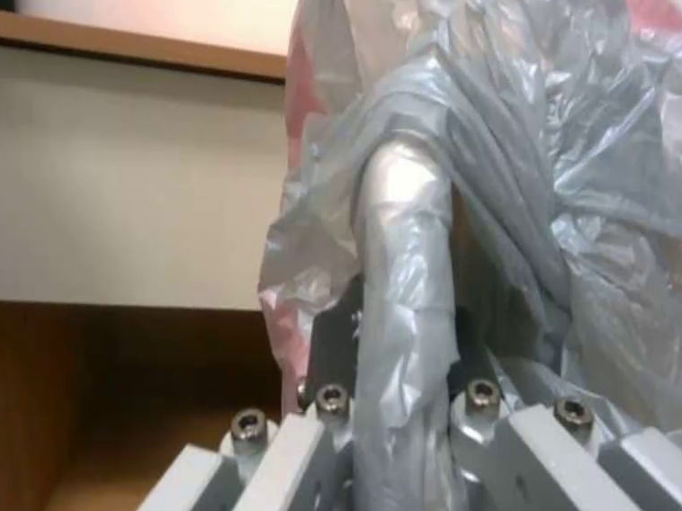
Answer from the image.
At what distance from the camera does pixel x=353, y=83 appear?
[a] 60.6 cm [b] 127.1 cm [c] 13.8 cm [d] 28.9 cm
[c]
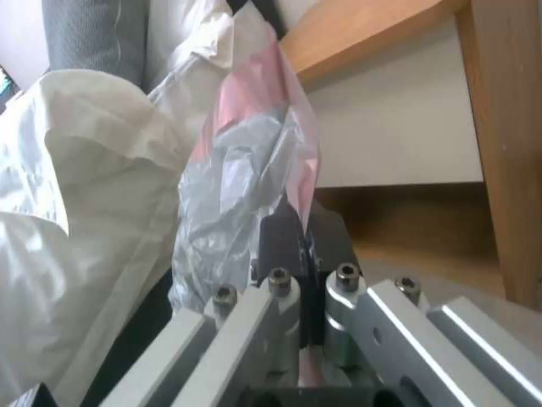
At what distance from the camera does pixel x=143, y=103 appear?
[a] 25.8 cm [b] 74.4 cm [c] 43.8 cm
[c]
